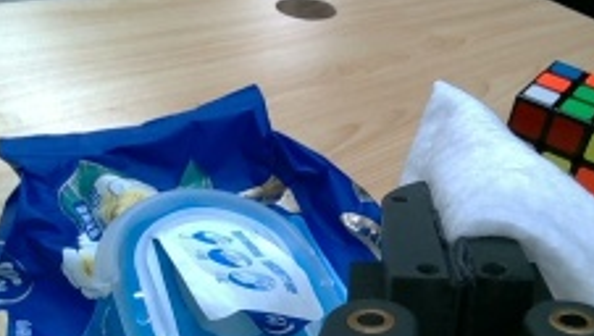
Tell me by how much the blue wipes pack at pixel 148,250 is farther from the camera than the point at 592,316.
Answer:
About 12.5 centimeters.
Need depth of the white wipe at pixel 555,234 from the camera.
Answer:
Roughly 8.8 centimeters.
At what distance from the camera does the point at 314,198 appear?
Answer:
24.7 centimeters from the camera.
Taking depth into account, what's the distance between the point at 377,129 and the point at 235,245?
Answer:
About 15.4 centimeters, straight-line.
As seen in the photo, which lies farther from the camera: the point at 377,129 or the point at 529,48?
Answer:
I think the point at 529,48.
